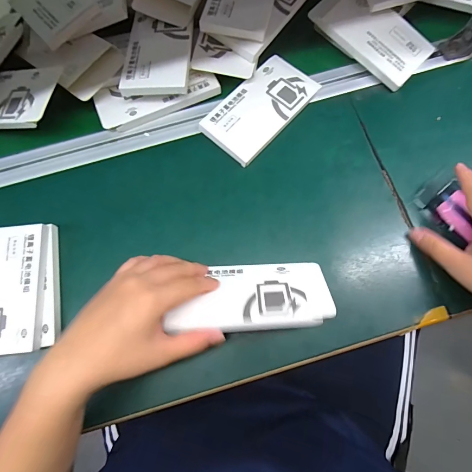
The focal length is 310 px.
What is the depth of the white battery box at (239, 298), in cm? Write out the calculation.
Edges: (163, 320), (336, 311)
Real size ≈ 17.4 cm
Size in the image = sqrt((336 - 163)^2 + (320 - 311)^2) = 173 px
Distance from the camera = focal length * real size / size in the image = 310 * 17.4 / 173 = 31.2 cm
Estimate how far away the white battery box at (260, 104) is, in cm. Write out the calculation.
Edges: (219, 147), (298, 70)
Real size ≈ 14.3 cm
Size in the image = sqrt((298 - 219)^2 + (147 - 70)^2) = 110 px
Distance from the camera = focal length * real size / size in the image = 310 * 14.3 / 110 = 40.3 cm
